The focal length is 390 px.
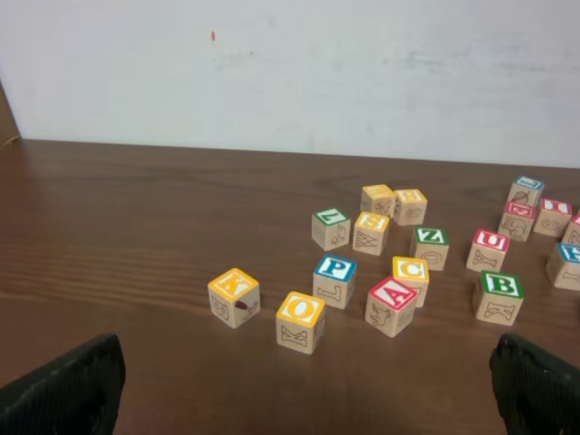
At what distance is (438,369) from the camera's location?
0.28 m

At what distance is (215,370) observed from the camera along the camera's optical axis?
0.934 ft

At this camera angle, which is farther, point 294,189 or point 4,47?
point 4,47

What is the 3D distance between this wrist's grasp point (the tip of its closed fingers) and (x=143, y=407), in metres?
0.21

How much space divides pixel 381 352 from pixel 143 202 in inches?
13.64

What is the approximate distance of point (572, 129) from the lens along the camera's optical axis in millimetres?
551

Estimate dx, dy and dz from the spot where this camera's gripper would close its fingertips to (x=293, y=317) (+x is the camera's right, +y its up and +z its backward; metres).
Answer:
(0.000, -0.039, -0.191)

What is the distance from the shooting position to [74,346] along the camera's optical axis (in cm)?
30.5

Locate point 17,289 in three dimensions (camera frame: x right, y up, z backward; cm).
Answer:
(-24.7, -6.5, -36.2)

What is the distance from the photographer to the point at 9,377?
0.28 metres

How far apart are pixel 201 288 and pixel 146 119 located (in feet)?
1.27

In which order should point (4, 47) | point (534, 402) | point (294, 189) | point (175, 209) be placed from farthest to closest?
point (4, 47)
point (294, 189)
point (175, 209)
point (534, 402)

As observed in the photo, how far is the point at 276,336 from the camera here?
0.31 metres

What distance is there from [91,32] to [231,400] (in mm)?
566

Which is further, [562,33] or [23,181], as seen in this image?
[23,181]

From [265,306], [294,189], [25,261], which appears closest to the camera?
[265,306]

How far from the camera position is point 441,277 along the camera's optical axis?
14.50 inches

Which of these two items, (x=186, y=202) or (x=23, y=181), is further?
(x=23, y=181)

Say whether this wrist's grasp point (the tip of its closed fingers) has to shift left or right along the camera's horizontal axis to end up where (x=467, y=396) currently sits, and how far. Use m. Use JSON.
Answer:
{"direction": "right", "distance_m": 0.119}

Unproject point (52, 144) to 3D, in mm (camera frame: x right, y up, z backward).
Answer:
(-395, 122, -665)

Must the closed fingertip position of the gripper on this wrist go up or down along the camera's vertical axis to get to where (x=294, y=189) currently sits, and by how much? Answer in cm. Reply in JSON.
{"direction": "up", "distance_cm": 7.1}

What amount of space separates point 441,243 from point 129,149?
0.51m

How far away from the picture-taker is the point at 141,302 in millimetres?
346

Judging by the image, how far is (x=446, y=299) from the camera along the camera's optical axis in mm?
343

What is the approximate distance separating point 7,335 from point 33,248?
126mm

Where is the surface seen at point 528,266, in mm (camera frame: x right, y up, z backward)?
(239, -49, -381)
